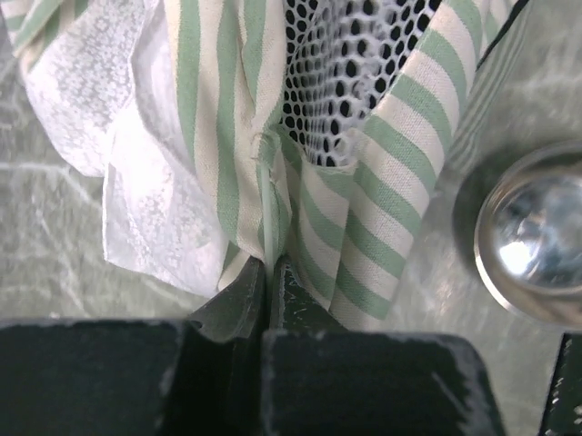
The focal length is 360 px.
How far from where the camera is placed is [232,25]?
0.128 metres

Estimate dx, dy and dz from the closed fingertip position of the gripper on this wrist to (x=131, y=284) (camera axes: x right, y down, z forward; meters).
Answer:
(-0.141, 0.042, 0.179)

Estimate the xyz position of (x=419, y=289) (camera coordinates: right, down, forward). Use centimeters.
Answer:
(10.0, 5.3, 27.4)

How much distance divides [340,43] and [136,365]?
0.155 meters

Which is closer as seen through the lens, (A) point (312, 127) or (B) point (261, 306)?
(B) point (261, 306)

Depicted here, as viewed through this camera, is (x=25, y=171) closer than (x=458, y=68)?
No

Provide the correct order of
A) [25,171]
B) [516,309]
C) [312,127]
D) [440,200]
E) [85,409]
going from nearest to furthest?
[85,409] → [312,127] → [516,309] → [440,200] → [25,171]

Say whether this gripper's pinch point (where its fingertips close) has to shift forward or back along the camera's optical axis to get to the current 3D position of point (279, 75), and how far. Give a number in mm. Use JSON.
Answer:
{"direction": "back", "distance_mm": 22}

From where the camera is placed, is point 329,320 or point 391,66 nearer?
point 329,320

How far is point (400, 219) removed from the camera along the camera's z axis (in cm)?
13.6

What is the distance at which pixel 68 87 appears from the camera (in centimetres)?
23.2

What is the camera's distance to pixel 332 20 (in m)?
0.155

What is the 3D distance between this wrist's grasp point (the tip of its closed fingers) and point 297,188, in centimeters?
3.2

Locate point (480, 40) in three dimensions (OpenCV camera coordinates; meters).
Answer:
(0.074, -0.070, 0.137)

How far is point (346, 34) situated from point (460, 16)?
4.4 centimetres

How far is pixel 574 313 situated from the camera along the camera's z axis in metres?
0.231

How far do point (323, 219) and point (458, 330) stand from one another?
19.8 cm

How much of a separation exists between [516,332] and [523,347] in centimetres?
1.1

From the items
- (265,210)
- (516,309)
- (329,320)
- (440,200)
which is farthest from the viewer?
(440,200)

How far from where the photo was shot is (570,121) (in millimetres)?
246

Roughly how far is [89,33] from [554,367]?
39.2 centimetres

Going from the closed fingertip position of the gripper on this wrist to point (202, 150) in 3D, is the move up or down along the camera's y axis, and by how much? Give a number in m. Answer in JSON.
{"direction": "up", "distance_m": 0.044}

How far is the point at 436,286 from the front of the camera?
0.889 ft

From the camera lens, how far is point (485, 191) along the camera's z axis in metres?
0.260

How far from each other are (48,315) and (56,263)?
5.4 cm

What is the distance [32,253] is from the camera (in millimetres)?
351

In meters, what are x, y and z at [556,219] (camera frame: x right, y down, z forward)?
(0.189, -0.001, 0.248)
